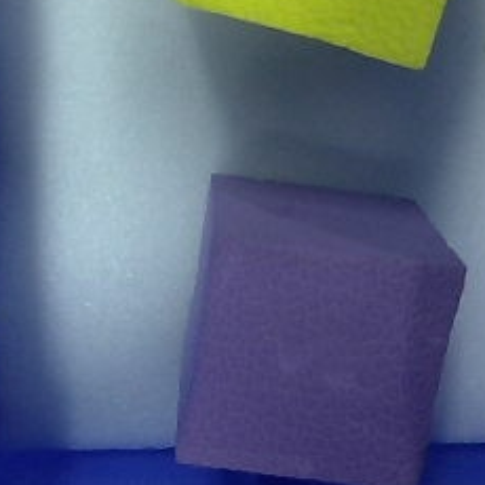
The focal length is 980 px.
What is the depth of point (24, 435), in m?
0.299
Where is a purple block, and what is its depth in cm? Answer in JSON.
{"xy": [330, 289], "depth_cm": 22.8}
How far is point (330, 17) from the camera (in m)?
0.211
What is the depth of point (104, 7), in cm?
27.4
